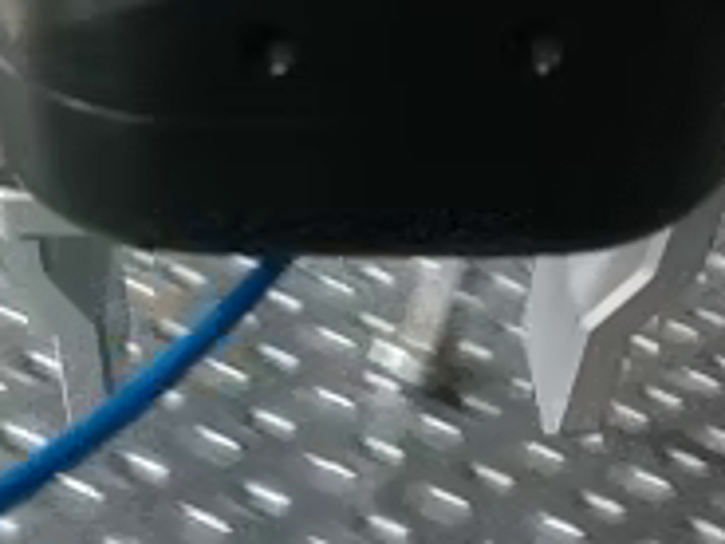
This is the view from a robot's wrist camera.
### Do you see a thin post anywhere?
Yep.

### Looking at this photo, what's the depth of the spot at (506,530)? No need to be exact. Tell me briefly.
It's 20 cm away.

